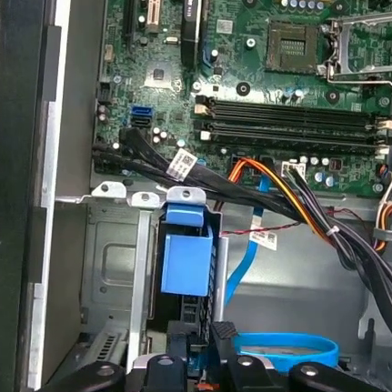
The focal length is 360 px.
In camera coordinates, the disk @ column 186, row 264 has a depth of 0.160 meters.
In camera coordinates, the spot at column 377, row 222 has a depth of 0.294 meters.
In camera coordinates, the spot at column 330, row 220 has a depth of 0.256 meters.
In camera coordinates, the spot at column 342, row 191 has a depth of 0.309 meters.
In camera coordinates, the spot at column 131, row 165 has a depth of 0.247 meters.
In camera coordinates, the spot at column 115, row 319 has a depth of 0.310 meters.
